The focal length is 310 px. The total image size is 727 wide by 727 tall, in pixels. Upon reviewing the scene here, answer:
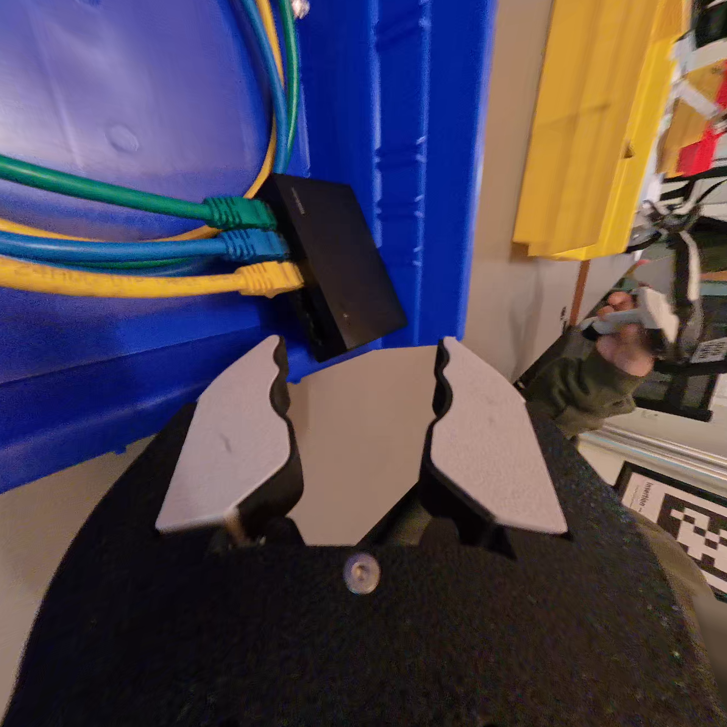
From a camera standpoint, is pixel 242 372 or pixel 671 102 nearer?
pixel 242 372

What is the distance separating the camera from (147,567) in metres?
0.053

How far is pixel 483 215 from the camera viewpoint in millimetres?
349

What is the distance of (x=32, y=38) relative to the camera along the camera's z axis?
10.2cm

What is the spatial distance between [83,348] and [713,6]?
5.004 m

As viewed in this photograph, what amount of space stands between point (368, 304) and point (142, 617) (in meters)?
0.132

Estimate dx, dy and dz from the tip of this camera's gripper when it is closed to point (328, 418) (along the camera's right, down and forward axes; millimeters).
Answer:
(-28, 56, 106)

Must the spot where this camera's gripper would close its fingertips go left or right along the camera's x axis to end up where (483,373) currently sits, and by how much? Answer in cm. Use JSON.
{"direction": "right", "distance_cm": 4.0}

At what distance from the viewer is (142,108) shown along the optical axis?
0.126 meters

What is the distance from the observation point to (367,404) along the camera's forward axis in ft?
0.919

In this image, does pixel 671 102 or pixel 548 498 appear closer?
pixel 548 498

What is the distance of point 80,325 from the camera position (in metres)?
0.128

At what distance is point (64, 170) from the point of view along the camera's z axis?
4.53 inches

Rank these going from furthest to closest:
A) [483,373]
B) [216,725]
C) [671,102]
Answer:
[671,102] → [483,373] → [216,725]

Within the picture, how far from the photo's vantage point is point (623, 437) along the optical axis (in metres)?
3.353

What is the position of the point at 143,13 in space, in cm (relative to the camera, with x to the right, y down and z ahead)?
(-8.6, -13.7, 12.0)

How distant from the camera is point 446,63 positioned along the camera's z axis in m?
0.124

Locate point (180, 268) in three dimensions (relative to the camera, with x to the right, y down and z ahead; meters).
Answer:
(-0.077, -0.040, 0.129)

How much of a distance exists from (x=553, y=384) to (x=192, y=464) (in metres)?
0.557

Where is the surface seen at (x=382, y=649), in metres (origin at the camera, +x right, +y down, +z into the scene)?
(0.003, 0.039, 0.041)

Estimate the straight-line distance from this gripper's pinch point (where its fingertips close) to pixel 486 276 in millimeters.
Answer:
311

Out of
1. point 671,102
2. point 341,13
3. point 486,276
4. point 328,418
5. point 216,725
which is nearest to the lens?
point 216,725

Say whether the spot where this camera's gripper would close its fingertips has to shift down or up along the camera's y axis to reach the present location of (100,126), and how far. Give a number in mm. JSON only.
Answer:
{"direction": "up", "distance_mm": 82}

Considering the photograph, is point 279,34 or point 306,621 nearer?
point 306,621

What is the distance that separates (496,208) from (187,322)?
0.366 m

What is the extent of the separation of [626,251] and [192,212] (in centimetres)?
139.1

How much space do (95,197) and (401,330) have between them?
138mm
